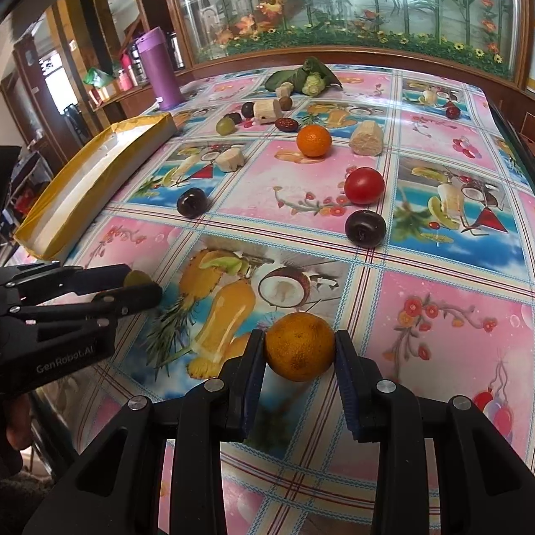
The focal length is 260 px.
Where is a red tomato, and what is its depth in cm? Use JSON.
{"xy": [364, 185], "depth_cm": 17.9}
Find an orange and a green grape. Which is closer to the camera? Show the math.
Orange: at (299, 347), depth ≈ 10.0 cm
Green grape: at (225, 126), depth ≈ 29.0 cm
Depths: 10.0 < 29.0
Closer to the camera: orange
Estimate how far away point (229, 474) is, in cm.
9.7
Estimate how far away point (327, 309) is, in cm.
15.1
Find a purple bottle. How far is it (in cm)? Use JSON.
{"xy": [160, 68], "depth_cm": 38.2}
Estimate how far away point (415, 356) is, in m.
0.13
